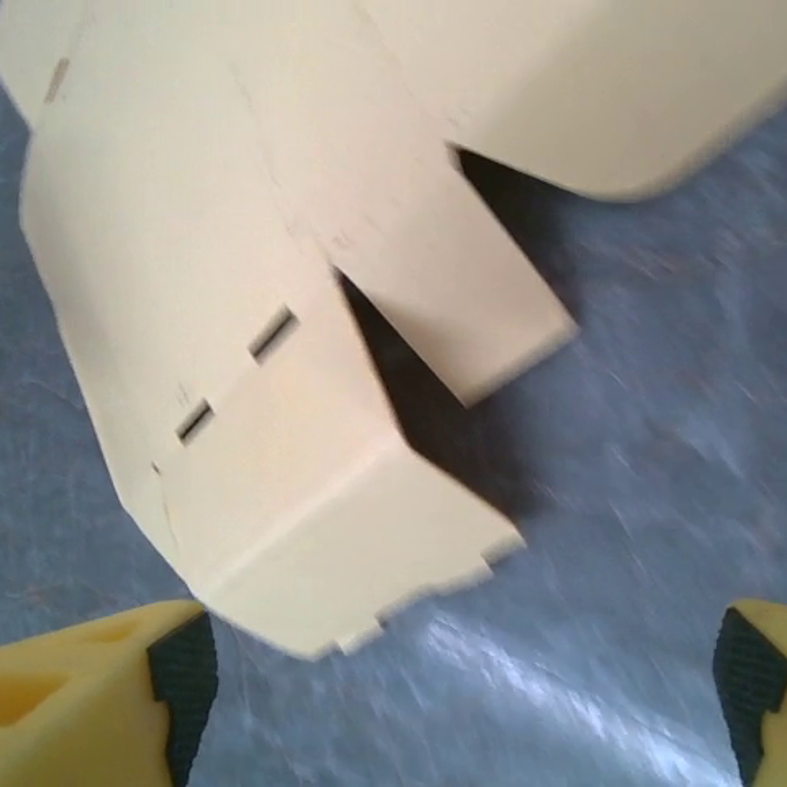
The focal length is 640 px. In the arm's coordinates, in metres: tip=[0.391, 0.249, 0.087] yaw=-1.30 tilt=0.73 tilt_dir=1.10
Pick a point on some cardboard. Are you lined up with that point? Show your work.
Cardboard: pixel (230, 151)
Spot straight below the gripper: (620, 541)
Error right in the picture ≈ -0.098 m
Error up in the picture ≈ 0.102 m
Picture right, in the arm's axes = (cos(yaw), sin(yaw)) = (cos(-1.30), sin(-1.30)) = (0.267, -0.964)
Picture up, in the arm's axes = (-sin(yaw), cos(yaw)) = (0.964, 0.267)
Move = error right * picture right + error up * picture up = -0.098 * (0.267, -0.964) + 0.102 * (0.964, 0.267) = (0.072, 0.122) m
Goal = tip + move = (0.391, 0.249) + (0.072, 0.122) = (0.463, 0.371) m
Distance to move = sqrt(0.072^2 + 0.122^2) = 0.142 m
Lined up (within 0.02 m)? 0.142 >= 0.02, so no
